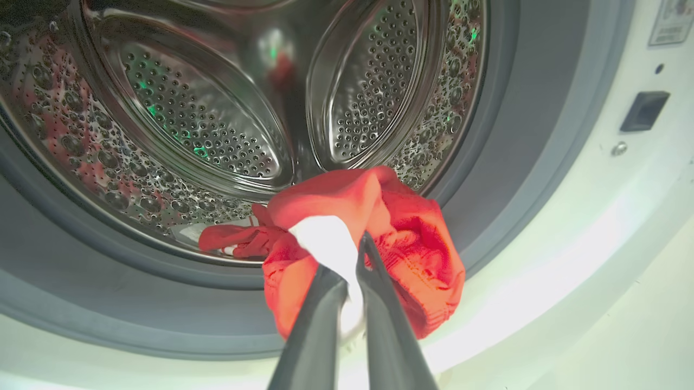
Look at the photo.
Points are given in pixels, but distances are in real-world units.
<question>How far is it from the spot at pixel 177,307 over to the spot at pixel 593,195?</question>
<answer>It comes to 270 millimetres.</answer>
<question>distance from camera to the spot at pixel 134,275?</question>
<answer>176 millimetres from the camera.</answer>
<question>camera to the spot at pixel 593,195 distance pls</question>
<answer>Estimated at 151 millimetres.</answer>
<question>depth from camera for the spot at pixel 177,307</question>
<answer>Roughly 175 millimetres from the viewpoint.</answer>
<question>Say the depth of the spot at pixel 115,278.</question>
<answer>I'd say 166 millimetres.</answer>
